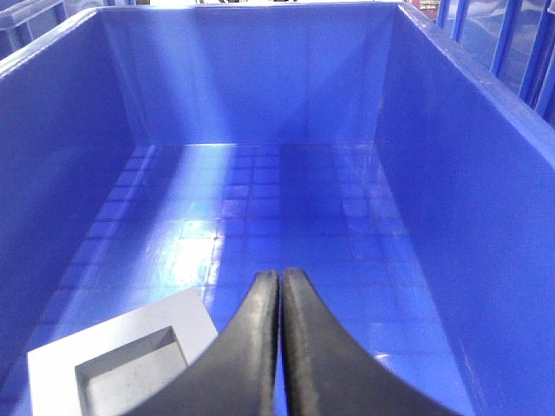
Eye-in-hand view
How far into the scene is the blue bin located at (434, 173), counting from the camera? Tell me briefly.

33.4 centimeters, roughly.

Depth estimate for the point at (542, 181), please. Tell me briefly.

20.1 centimeters from the camera.

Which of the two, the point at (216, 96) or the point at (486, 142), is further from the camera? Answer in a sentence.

The point at (216, 96) sits farther back.

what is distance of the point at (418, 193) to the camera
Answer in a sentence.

I'd estimate 37.0 centimeters.

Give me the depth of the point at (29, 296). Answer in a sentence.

It's roughly 32.1 centimeters from the lens.

